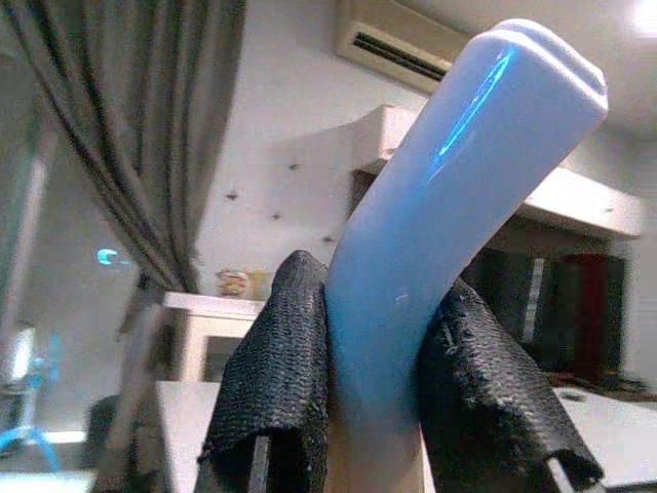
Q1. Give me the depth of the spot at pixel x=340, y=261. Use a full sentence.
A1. From the lens, the spot at pixel x=340, y=261 is about 0.075 meters away.

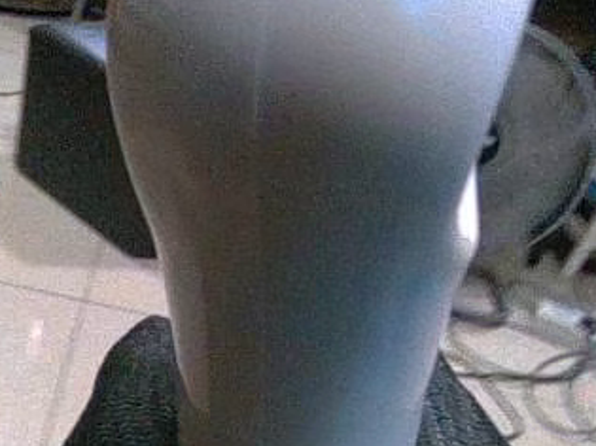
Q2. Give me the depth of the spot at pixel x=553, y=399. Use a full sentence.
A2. From the lens, the spot at pixel x=553, y=399 is about 1.290 meters away.

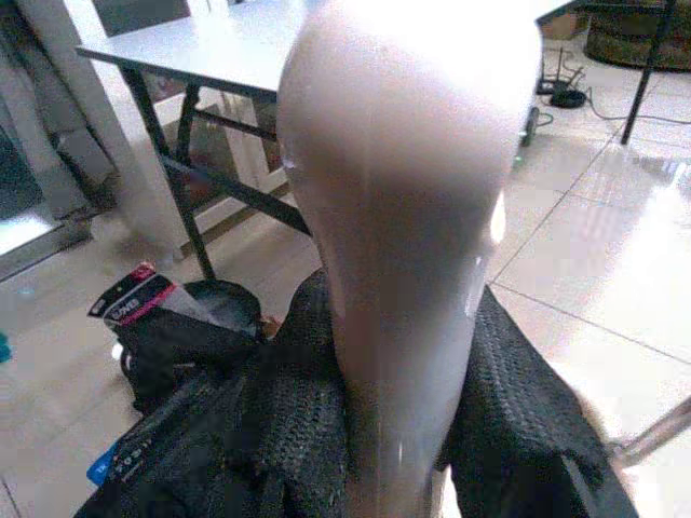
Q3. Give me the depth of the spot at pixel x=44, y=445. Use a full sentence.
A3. From the lens, the spot at pixel x=44, y=445 is about 0.938 meters away.

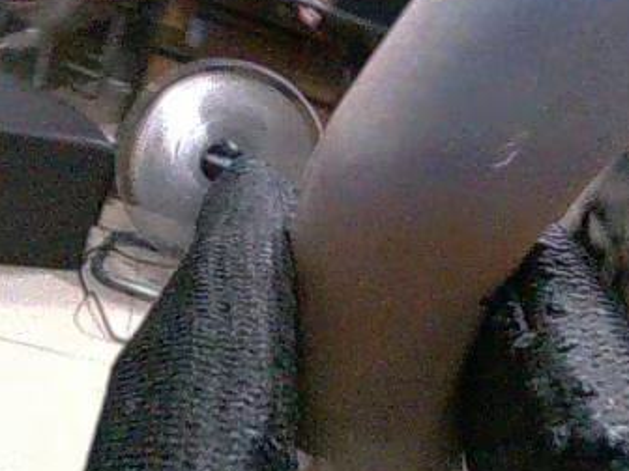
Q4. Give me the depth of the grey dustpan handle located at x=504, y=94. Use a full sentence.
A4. From the lens, the grey dustpan handle located at x=504, y=94 is about 0.061 meters away.

